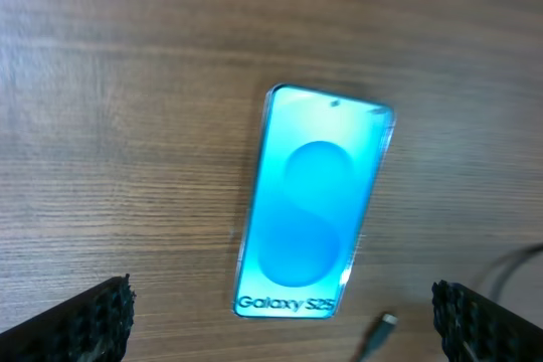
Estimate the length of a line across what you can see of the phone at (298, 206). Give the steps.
Actual size ≈ 6.9 cm
Opposite edges: (251, 198), (362, 217)
Apparent size = √((362 − 251)² + (217 − 198)²) = 113 px
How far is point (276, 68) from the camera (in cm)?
16.8
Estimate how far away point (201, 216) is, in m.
0.186
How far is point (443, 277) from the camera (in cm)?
24.6
